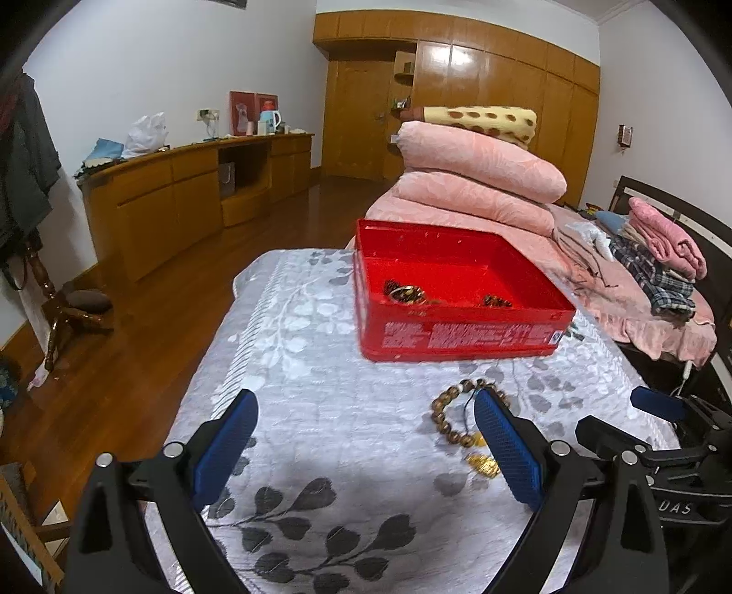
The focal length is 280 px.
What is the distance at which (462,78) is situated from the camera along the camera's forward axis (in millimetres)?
2174

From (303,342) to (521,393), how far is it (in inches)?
8.92

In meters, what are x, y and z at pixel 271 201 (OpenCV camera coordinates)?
(-0.777, -0.905, 2.101)

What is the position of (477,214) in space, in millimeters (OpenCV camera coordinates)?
(399, -346, 915)

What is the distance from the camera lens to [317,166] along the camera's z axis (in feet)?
11.590

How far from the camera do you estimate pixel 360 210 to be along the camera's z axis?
2.260 metres

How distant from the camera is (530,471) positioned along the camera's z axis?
0.060m

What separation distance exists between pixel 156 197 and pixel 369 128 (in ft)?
9.972

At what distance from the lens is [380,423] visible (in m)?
0.210

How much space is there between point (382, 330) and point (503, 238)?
1.007 feet

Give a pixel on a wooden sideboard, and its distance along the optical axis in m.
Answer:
(183, 192), 1.199 m

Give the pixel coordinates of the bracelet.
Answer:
(450, 413)

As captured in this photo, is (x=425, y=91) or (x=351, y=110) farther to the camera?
(x=351, y=110)

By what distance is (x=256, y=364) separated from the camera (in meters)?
0.243

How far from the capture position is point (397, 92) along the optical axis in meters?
2.699

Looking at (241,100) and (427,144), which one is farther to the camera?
(241,100)

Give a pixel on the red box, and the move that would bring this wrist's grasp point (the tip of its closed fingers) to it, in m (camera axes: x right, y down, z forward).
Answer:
(457,329), offset (0.084, -0.018, 0.117)

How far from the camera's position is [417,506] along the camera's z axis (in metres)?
0.154

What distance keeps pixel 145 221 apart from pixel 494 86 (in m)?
3.438
